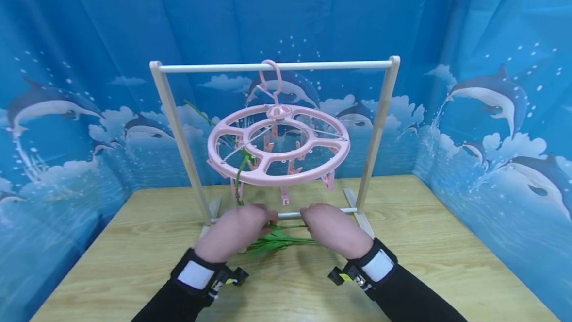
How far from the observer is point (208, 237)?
38.6cm

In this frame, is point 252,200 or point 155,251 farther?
point 252,200

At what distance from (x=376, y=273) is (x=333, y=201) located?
394mm

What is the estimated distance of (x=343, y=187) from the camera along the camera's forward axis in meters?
0.79

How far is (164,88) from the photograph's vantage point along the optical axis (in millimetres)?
427

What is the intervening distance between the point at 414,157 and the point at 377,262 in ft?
1.83

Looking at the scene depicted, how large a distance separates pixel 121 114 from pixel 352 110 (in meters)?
0.62

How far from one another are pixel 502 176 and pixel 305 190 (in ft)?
1.64

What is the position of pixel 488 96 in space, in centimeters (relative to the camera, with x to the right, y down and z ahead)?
(45.6, -16.2, 50.9)

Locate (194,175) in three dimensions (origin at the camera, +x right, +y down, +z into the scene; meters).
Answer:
(-0.213, 0.037, 0.540)

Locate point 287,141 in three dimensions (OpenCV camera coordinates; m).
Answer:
(0.006, -0.064, 0.691)

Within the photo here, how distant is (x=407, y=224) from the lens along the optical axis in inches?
25.11

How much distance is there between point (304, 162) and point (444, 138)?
414mm

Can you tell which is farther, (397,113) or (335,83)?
(397,113)

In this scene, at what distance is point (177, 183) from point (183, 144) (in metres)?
0.36

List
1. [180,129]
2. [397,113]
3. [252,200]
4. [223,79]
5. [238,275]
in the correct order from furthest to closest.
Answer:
1. [252,200]
2. [397,113]
3. [223,79]
4. [180,129]
5. [238,275]

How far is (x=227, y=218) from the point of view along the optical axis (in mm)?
417

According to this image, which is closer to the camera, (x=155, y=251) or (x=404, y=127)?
(x=155, y=251)

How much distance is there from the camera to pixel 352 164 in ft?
2.60

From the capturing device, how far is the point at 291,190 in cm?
76.6

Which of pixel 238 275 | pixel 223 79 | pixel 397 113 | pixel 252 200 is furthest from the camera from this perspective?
pixel 252 200

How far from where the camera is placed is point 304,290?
48.4cm

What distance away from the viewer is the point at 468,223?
61.3 centimetres
